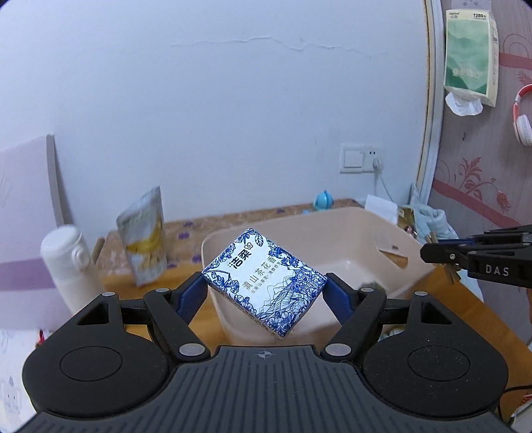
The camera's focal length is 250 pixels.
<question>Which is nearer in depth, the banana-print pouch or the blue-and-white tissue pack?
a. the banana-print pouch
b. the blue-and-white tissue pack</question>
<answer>b</answer>
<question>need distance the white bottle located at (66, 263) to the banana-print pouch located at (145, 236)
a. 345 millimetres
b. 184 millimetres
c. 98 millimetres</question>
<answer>b</answer>
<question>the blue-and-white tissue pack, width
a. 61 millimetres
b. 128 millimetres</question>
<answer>a</answer>
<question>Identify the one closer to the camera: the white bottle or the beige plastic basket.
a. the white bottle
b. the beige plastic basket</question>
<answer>a</answer>
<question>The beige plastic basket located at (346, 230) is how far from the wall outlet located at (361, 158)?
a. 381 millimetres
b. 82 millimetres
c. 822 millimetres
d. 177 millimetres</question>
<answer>a</answer>
